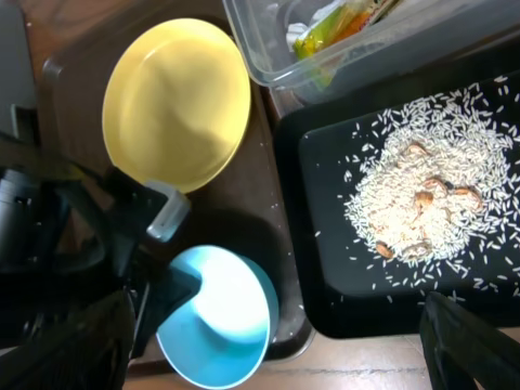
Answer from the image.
[INFO] measured fingertip distance to the light blue bowl at (217,332) (inches): 10.7
[INFO] measured fingertip distance to the dark brown serving tray at (236,220) (inches): 10.1
[INFO] measured fingertip distance to the yellow plate at (176,104) (inches): 13.0
